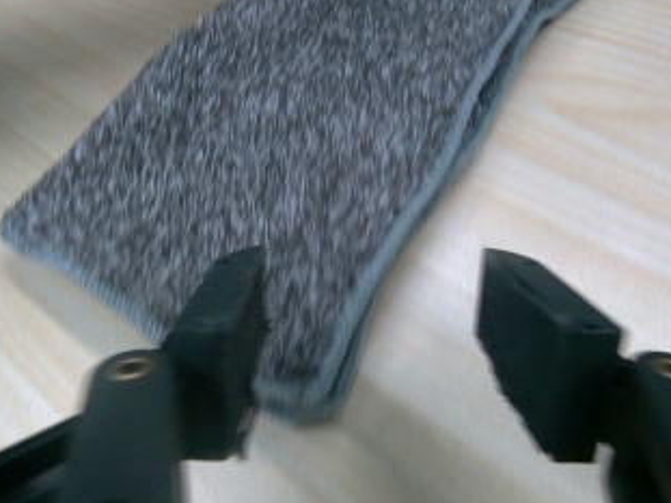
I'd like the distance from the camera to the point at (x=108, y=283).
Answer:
0.158 meters.
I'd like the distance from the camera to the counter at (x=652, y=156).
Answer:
0.173 meters.
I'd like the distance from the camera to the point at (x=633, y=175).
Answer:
0.169 meters.
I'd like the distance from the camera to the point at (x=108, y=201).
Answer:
0.176 meters.
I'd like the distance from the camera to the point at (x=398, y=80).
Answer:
0.196 meters.
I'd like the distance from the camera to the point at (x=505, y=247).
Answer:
0.159 meters.
